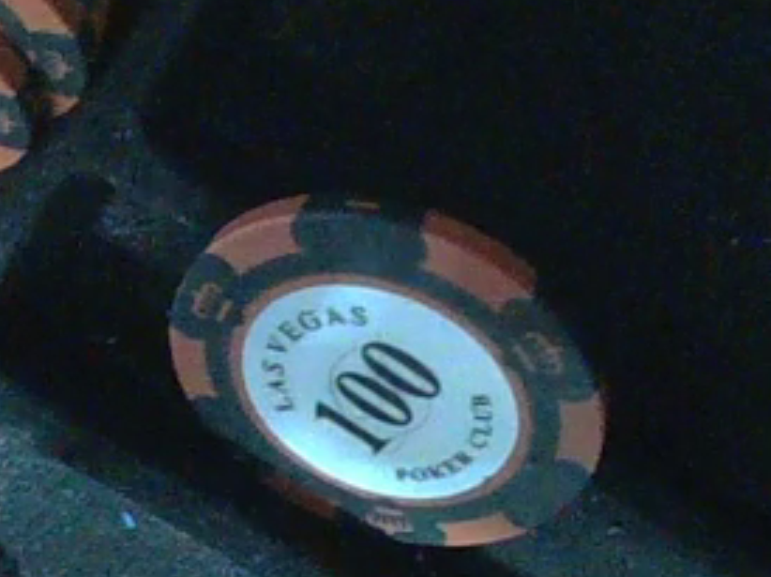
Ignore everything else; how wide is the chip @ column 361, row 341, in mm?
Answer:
38mm
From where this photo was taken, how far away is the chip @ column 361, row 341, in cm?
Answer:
9.5cm
